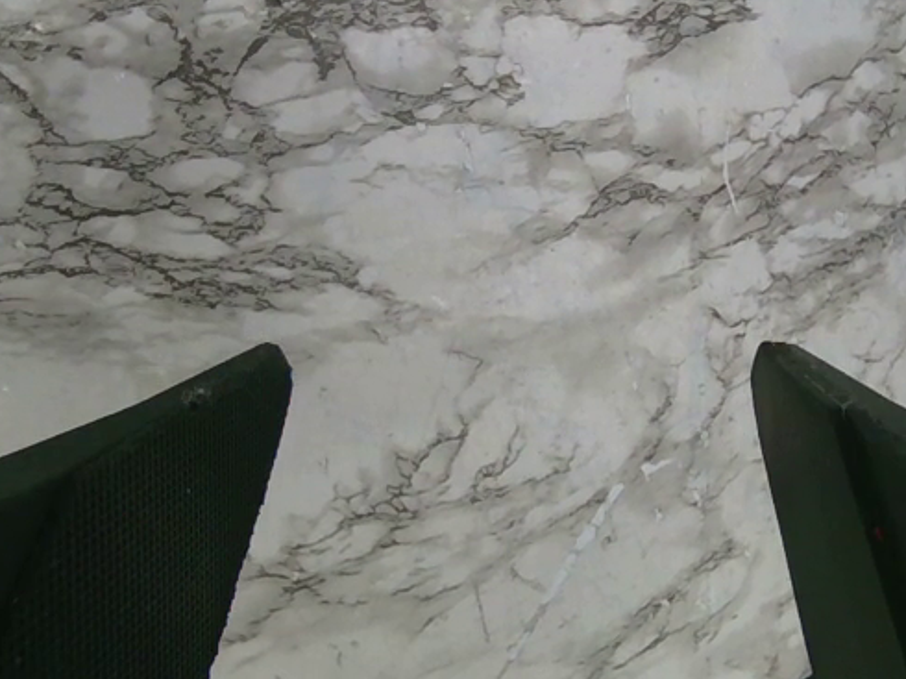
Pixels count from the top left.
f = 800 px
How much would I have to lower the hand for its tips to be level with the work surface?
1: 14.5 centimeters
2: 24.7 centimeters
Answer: 1: 14.5 centimeters
